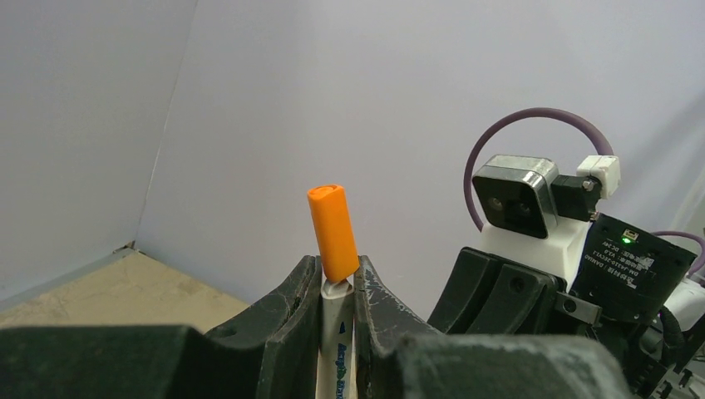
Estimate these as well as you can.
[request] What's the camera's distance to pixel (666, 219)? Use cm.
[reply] Maybe 65.7cm.
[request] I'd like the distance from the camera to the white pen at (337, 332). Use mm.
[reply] Roughly 120mm from the viewpoint.
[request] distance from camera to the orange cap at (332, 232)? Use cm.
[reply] Close to 11.5cm.
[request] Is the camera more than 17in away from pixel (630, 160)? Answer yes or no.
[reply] Yes
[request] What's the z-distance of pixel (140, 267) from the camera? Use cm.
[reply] Maybe 71.8cm.
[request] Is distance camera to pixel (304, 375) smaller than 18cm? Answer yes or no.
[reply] Yes
